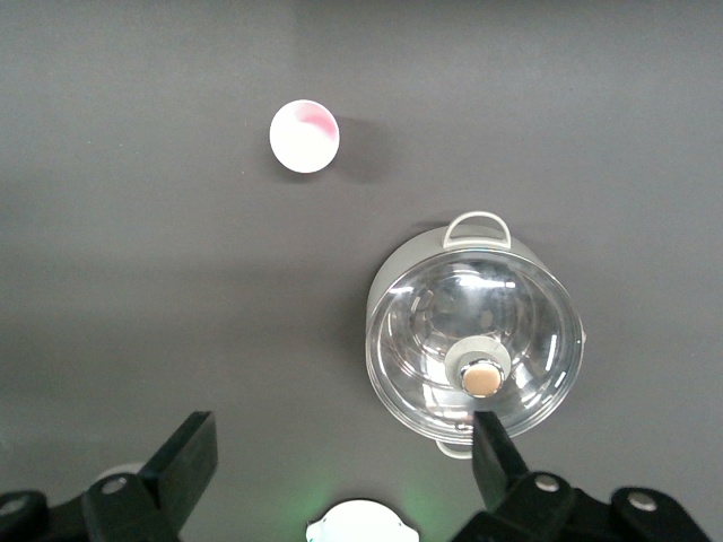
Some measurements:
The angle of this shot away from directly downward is 17°.
